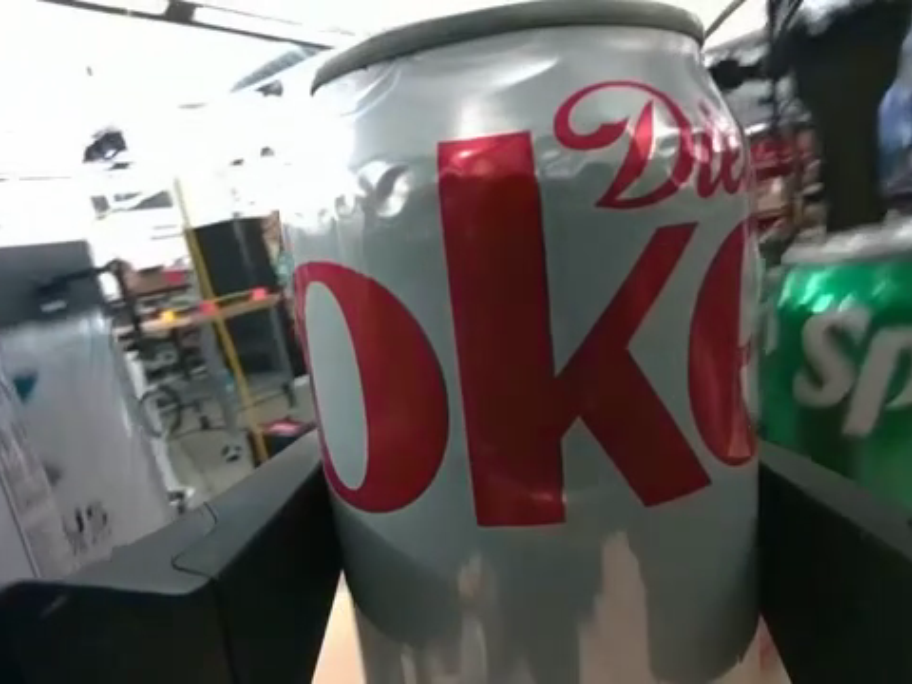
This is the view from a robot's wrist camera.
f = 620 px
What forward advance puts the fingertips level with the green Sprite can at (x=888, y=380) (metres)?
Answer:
0.080
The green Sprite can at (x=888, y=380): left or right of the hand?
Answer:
right
